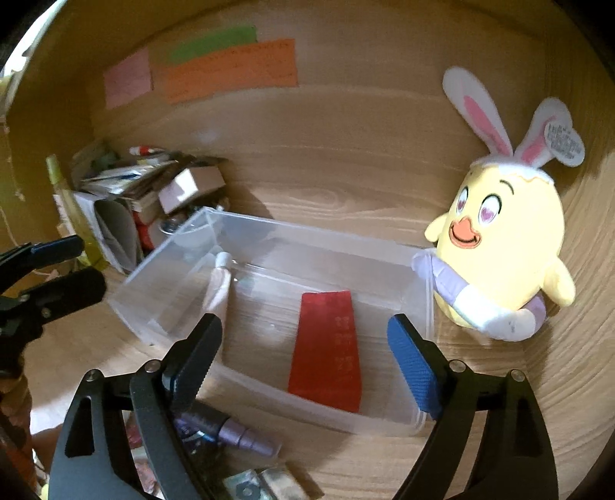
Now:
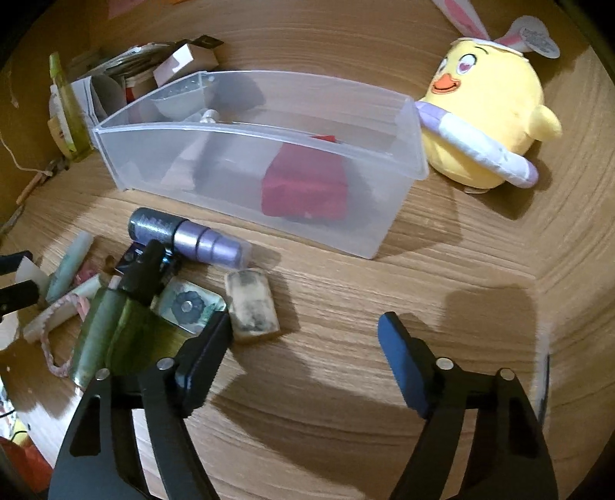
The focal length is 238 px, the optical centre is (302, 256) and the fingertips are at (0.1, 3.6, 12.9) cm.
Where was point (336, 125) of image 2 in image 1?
[351, 279]
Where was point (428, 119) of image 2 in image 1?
[444, 294]
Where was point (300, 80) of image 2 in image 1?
[313, 237]
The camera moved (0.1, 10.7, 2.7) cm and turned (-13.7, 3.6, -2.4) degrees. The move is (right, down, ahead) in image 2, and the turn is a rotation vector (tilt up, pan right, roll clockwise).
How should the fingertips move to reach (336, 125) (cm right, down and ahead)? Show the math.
Match in image 1: (351, 279)
Lens distortion: too large to triangulate
Depth: about 23.0 cm
Right of the camera: about 3.7 cm
Down from the camera: about -14.2 cm
Offset = (right, down, depth) - fingertips = (3.7, -14.2, 23.0) - (0.1, 3.6, 12.9) = (3.6, -17.8, 10.1) cm
Between the fingers? no
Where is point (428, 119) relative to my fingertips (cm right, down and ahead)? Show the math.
Match in image 1: (444, 294)
Lens distortion: too large to triangulate
Depth: about 15.4 cm
Right of the camera: about 10.5 cm
Down from the camera: about -11.4 cm
Offset = (right, down, depth) - fingertips = (10.5, -11.4, 15.4) - (0.1, 3.6, 12.9) = (10.4, -15.0, 2.5) cm
Between the fingers? no
